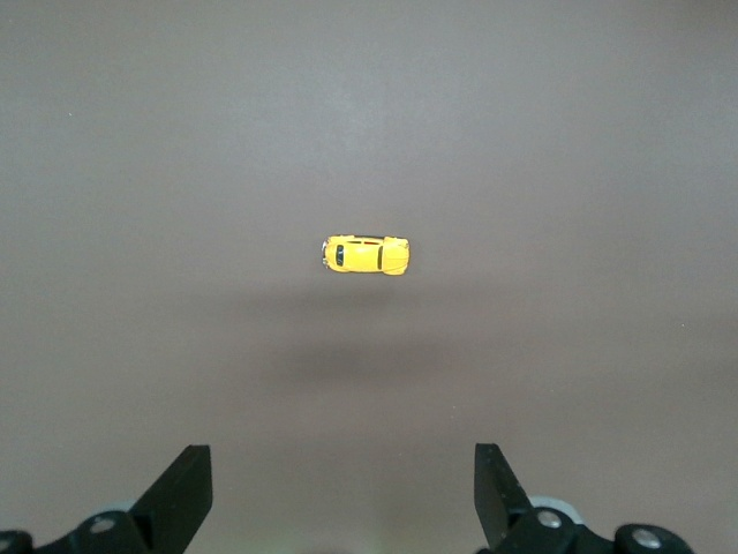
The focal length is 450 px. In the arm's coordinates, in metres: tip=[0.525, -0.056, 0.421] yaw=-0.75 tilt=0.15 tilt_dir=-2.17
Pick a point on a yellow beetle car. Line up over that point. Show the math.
Yellow beetle car: pixel (347, 253)
Where the gripper would land: (356, 256)
Gap right in the picture ≈ -0.010 m
Gap up in the picture ≈ 0.005 m
Picture right, in the arm's axes = (cos(yaw), sin(yaw)) = (cos(-0.75), sin(-0.75)) = (0.732, -0.682)
Picture up, in the arm's axes = (-sin(yaw), cos(yaw)) = (0.682, 0.732)
Move = gap right · picture right + gap up · picture up = -0.010 · (0.732, -0.682) + 0.005 · (0.682, 0.732) = (-0.004, 0.010) m
New position = tip + move = (0.525, -0.056) + (-0.004, 0.010) = (0.521, -0.046) m
Distance to move = √((-0.004)² + 0.010²) = 0.011 m
Lined up already (within 0.02 m)? 0.011 < 0.02, so yes
